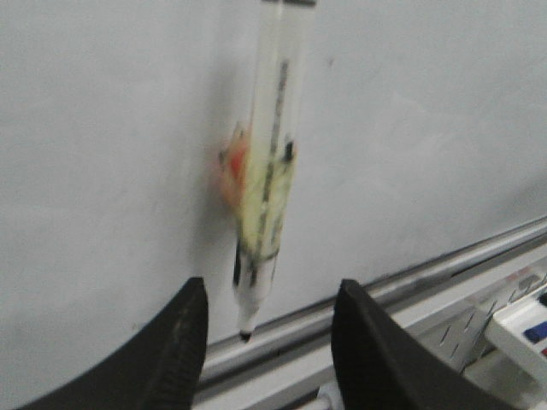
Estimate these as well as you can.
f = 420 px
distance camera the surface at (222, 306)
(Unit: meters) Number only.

0.182

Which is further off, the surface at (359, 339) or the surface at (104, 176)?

surface at (104, 176)

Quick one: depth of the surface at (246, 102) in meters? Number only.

0.142

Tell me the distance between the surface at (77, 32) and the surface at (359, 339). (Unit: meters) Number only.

0.099

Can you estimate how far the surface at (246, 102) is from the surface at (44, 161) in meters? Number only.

0.063

